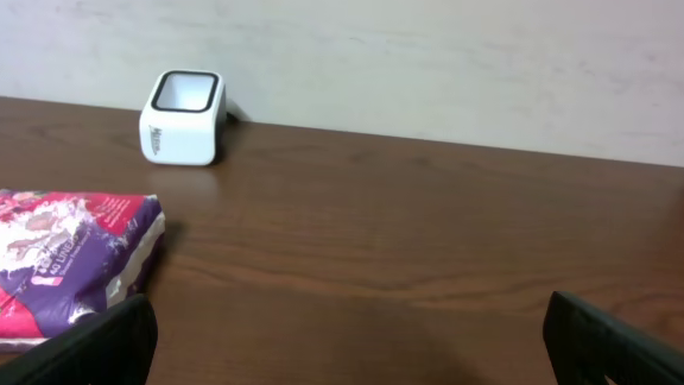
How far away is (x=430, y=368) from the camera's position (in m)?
0.267

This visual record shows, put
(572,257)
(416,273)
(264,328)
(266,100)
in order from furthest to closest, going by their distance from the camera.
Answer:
(266,100) → (572,257) → (416,273) → (264,328)

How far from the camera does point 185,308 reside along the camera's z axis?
29.7 cm

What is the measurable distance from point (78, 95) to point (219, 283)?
0.478 metres

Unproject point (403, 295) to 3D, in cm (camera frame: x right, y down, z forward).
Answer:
(5.1, 8.6, 32.4)

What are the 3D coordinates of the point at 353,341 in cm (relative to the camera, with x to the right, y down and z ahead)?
(0.8, 10.9, 28.2)

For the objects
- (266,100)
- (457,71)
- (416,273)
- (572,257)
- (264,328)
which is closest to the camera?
(264,328)

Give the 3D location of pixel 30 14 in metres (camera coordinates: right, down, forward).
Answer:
(-0.441, -0.251, 0.541)

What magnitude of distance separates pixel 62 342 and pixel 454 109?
0.572 m

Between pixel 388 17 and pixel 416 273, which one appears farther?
pixel 388 17

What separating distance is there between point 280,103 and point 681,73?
1.872 feet

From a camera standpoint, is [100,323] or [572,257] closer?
[100,323]

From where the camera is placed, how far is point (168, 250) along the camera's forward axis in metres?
0.352

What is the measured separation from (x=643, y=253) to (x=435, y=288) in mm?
242

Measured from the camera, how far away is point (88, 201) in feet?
0.989

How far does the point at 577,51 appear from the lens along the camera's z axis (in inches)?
20.54

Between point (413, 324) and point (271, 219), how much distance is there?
0.594 ft

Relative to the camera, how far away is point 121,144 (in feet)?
1.705

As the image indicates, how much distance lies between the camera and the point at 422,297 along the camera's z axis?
323mm

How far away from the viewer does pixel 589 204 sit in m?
0.470

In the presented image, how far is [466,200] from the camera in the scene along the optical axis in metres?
0.460

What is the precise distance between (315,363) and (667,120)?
2.054ft

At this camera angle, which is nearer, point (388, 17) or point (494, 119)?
point (388, 17)
